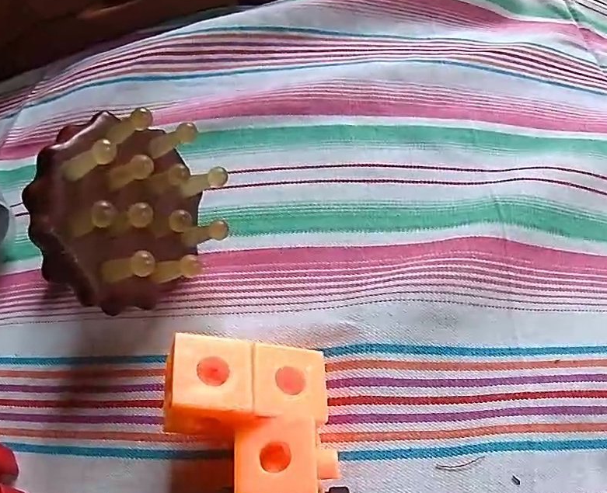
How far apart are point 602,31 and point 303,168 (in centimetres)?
24.2

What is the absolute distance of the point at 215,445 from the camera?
4.85 inches

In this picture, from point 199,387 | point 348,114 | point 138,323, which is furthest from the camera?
point 348,114

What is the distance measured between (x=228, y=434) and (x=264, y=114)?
0.139 m

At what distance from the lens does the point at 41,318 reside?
0.153 m

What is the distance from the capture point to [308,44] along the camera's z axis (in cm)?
23.2

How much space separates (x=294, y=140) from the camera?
19.1 centimetres

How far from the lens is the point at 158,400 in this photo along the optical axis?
0.132 meters

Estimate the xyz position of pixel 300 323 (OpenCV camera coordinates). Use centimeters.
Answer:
(-0.1, 2.3, 14.3)

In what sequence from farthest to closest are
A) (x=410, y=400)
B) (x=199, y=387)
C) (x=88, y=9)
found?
(x=88, y=9)
(x=410, y=400)
(x=199, y=387)

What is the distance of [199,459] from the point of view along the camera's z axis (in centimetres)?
12.1

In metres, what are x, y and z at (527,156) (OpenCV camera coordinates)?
(0.091, -0.042, 0.182)

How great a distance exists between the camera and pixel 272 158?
0.186 meters

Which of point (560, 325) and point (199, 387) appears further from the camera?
point (560, 325)

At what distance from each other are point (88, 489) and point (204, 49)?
8.22 inches

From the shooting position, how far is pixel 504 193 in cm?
17.0

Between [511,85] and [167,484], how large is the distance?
22.4 centimetres

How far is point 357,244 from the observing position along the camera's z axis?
16.0cm

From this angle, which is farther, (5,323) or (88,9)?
(88,9)

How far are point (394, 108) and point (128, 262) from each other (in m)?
0.132

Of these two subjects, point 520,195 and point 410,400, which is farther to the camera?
point 520,195

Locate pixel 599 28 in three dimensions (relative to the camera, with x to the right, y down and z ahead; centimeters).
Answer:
(19.3, -16.1, 25.3)
